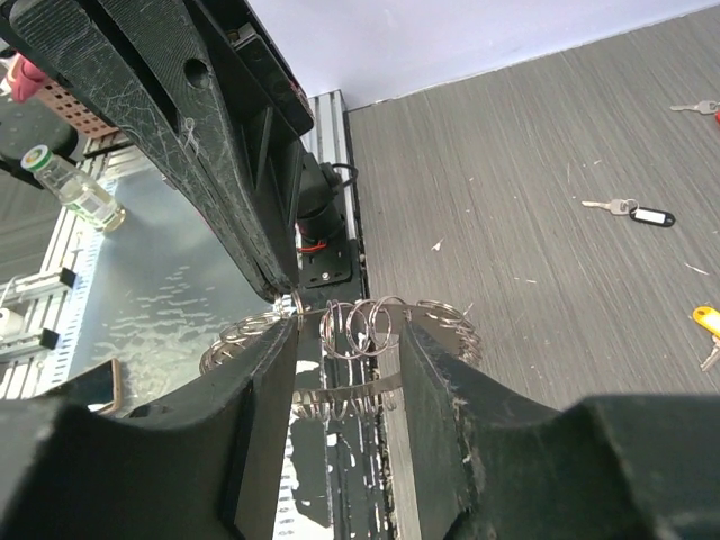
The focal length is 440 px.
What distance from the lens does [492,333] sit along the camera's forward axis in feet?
1.693

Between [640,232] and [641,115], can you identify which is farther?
[641,115]

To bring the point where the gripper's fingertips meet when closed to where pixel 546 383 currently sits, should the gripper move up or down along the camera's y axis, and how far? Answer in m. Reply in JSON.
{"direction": "down", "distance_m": 0.098}

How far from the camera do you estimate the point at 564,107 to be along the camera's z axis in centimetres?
65.5

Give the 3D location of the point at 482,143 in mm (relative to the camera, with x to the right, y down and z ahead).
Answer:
(193, -198, 664)

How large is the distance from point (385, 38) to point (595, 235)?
0.466 metres

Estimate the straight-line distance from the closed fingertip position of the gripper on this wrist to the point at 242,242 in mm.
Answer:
48

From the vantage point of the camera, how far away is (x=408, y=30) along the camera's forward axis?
72.5 centimetres

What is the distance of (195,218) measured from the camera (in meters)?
0.749

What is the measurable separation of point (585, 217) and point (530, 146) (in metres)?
0.143

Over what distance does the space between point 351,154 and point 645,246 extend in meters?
0.440

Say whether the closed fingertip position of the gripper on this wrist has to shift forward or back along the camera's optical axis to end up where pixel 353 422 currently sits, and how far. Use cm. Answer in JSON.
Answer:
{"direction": "forward", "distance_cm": 35.9}

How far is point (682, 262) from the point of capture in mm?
496

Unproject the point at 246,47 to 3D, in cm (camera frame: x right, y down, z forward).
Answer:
(-4.1, -8.7, 16.8)

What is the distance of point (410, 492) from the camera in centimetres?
45.7

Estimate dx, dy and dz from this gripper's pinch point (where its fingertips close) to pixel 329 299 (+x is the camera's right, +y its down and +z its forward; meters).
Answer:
(-0.031, 0.015, 0.447)

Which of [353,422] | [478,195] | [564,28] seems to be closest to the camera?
[353,422]

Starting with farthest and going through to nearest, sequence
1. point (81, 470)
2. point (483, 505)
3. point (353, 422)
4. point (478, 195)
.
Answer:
point (478, 195)
point (353, 422)
point (483, 505)
point (81, 470)

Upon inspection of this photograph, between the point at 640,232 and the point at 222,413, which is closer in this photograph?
the point at 222,413

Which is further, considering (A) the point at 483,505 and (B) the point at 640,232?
(B) the point at 640,232

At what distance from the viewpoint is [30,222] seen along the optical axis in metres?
2.197

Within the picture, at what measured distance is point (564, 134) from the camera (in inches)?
24.79

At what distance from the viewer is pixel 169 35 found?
13.8cm

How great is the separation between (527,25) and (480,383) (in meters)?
0.816

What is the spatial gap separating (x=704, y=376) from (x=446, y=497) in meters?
0.496

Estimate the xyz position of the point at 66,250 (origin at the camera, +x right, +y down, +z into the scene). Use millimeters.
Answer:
(-525, -45, 800)

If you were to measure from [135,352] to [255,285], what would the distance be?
1.863 feet
